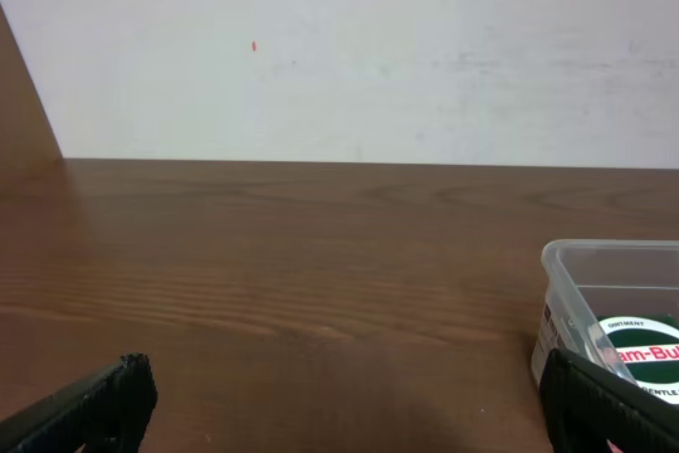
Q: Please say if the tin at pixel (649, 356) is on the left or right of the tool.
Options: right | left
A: right
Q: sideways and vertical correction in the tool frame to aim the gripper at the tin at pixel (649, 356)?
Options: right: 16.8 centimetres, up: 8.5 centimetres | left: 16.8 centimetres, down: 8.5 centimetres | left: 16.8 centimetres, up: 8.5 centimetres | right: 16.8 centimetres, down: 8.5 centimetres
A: right: 16.8 centimetres, down: 8.5 centimetres
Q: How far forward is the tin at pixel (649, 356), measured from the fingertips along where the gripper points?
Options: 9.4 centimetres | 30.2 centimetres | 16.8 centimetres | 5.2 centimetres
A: 9.4 centimetres
